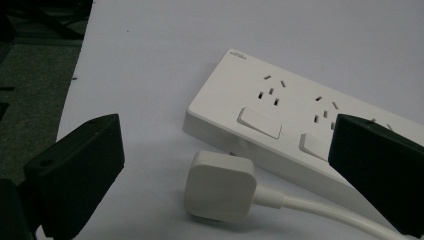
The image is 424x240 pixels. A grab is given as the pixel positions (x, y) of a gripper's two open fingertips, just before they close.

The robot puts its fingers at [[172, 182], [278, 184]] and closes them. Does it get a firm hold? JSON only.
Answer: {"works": true}

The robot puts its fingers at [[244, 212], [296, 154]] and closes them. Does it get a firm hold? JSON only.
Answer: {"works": false, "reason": "finger_hits_object"}

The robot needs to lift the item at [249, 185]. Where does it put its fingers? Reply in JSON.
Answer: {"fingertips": [[163, 182], [294, 211]]}

